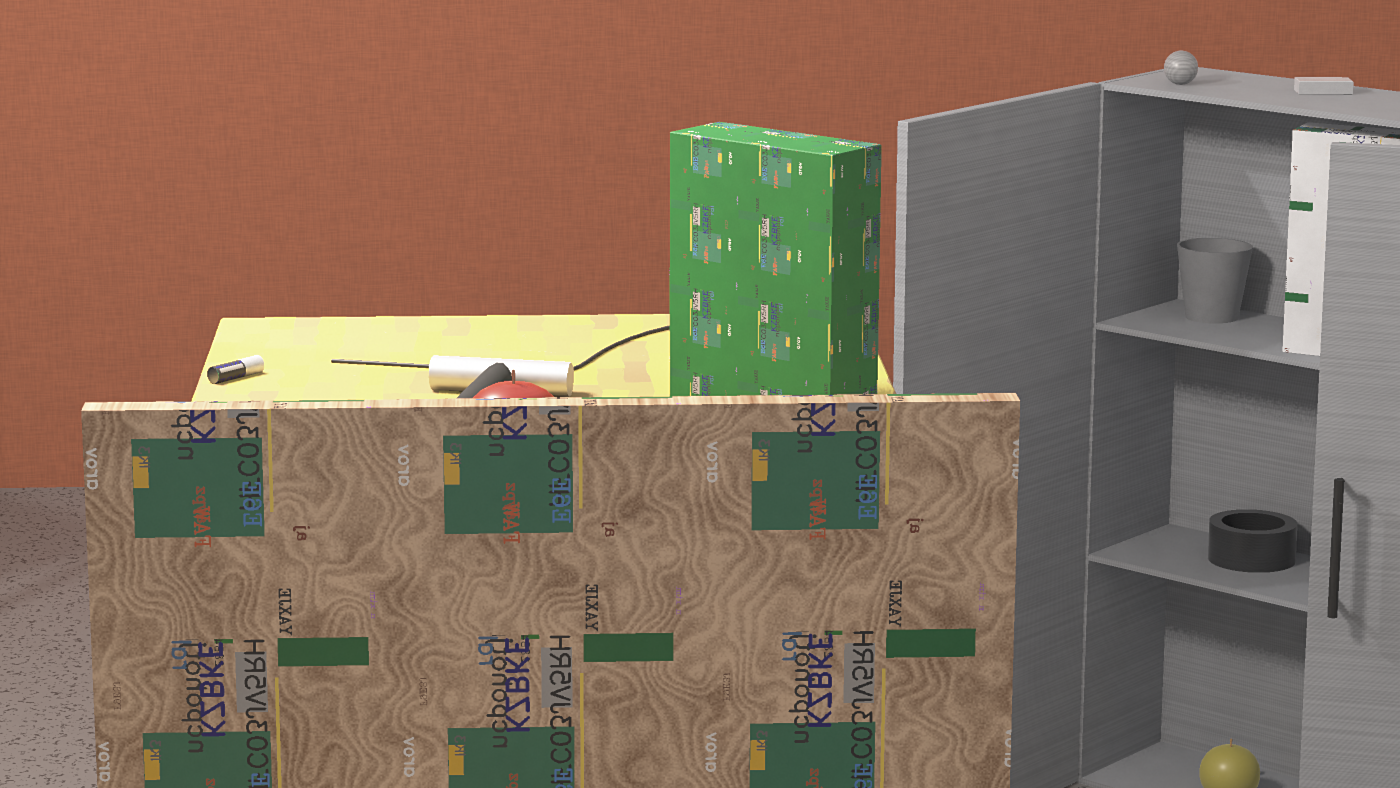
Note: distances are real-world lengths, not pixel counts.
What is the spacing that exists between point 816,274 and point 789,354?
69 millimetres

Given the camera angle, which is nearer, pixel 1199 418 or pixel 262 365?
pixel 262 365

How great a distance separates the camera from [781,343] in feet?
8.46

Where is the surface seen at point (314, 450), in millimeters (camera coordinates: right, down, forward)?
(-234, 34, 2078)

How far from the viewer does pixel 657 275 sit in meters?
5.50

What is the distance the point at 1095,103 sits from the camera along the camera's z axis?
401.5cm

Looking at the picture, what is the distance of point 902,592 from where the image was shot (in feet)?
6.96

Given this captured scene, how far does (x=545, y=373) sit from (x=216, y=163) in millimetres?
2840

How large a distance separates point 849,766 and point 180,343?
3.46m

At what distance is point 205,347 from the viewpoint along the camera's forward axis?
5.47 m

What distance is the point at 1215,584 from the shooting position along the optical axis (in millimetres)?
4042

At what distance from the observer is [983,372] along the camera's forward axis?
3.94 m

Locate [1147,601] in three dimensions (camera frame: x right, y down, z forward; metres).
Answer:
(0.558, 0.259, 4.277)

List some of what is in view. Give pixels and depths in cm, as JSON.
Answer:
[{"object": "battery", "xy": [235, 369], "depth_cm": 270.9}]

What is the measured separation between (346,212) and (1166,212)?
1701 millimetres

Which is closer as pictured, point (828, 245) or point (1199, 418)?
point (828, 245)

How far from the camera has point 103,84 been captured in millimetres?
5358

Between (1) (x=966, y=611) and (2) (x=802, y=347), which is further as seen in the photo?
(2) (x=802, y=347)
